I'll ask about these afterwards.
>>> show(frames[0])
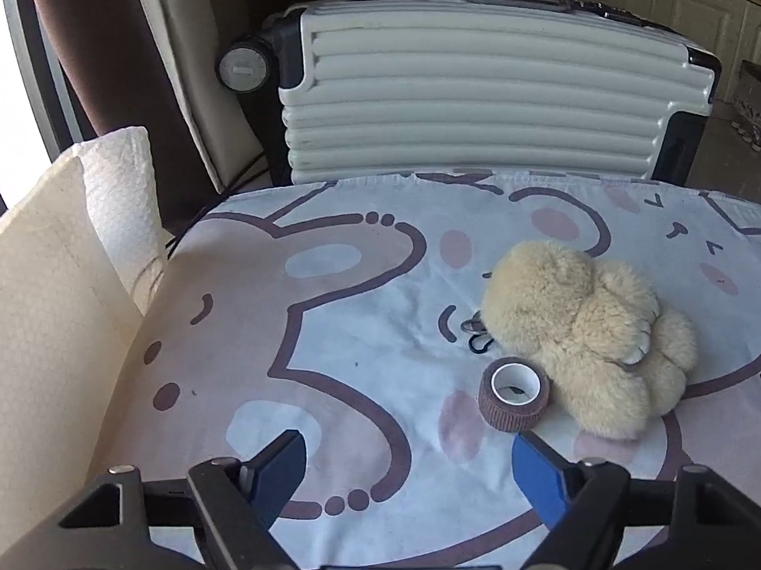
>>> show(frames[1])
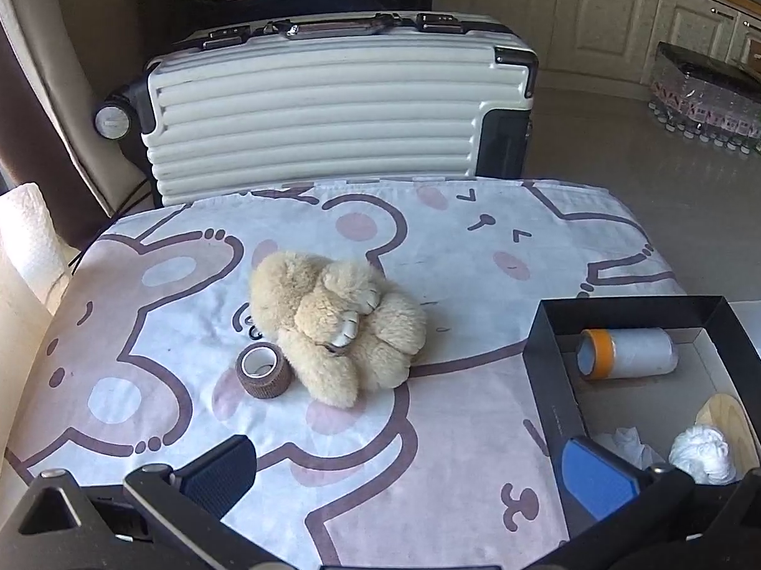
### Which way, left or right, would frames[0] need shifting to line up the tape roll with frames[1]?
left

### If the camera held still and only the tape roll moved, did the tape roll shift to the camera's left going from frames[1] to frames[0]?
no

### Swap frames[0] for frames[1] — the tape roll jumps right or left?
left

